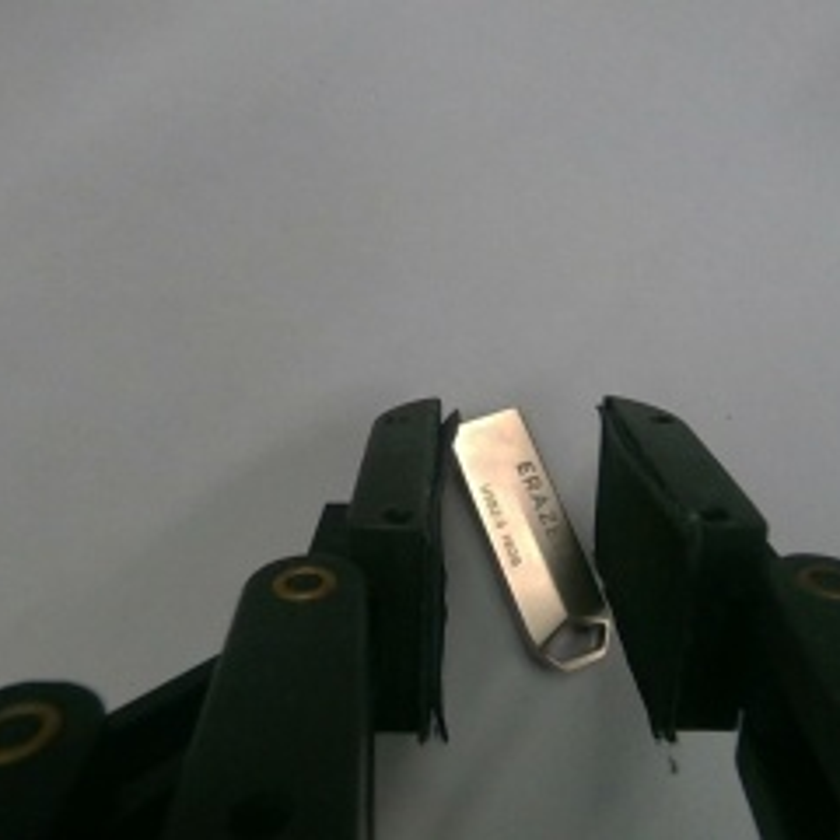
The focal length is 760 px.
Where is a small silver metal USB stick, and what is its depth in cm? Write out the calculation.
Position in the image: (530, 533)
Endpoints: (484, 417), (583, 668)
Size in pixels = sqrt((583 - 484)^2 + (668 - 417)^2) = 270 px
True size ≈ 3.9 cm
Distance from the camera = focal length * true size / size in pixels = 760 * 3.9 / 270 = 11.0 cm
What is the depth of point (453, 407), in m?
0.120
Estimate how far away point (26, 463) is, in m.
0.109
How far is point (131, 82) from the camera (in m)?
0.136
